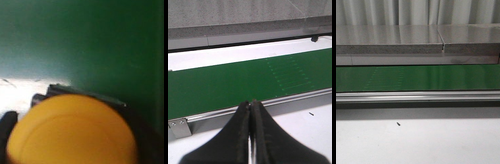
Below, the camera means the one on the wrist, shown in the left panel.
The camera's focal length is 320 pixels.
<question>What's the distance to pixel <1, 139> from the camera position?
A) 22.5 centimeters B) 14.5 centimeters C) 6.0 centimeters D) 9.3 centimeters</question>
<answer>D</answer>
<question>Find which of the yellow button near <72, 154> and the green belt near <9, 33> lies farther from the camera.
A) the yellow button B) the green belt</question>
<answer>B</answer>
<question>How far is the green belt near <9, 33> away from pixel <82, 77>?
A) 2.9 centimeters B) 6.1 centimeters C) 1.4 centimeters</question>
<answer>B</answer>
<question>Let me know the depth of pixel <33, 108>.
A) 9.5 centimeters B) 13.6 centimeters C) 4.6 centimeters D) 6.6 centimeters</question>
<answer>A</answer>
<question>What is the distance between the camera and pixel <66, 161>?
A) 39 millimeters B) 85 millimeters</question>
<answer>B</answer>
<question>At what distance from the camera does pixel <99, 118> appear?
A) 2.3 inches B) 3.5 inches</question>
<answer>B</answer>
